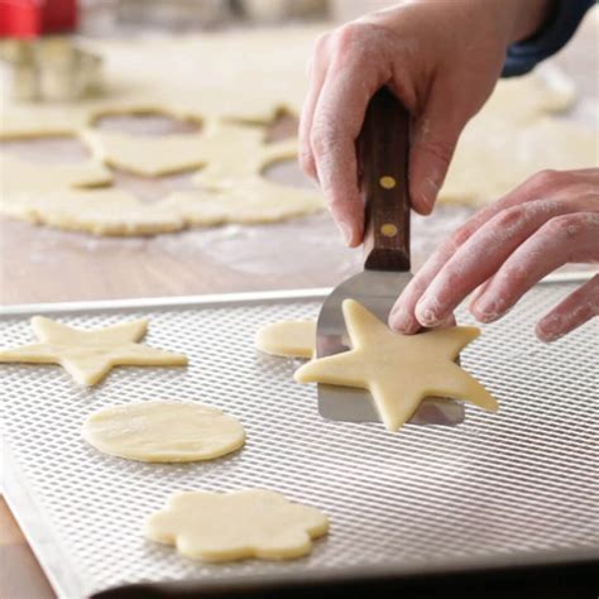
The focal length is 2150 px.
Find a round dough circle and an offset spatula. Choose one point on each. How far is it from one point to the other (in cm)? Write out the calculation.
Round dough circle: pixel (163, 431), depth ~ 104.8 cm
Offset spatula: pixel (377, 259), depth ~ 110.9 cm
Offset in the image plane ~ 13.6 cm
Depth offset = 110.9 - 104.8 = 6.1 cm
Straight-line distance = sqrt(offset in the image plane**2 + depth offset**2) = sqrt(13.6**2 + 6.1**2) = 14.9 cm
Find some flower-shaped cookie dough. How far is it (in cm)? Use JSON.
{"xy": [236, 526], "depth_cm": 96.1}
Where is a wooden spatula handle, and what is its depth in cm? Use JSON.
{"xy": [386, 182], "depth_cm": 112.6}
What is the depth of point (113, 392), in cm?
109.6
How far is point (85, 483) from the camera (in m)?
1.006
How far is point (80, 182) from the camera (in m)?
1.457
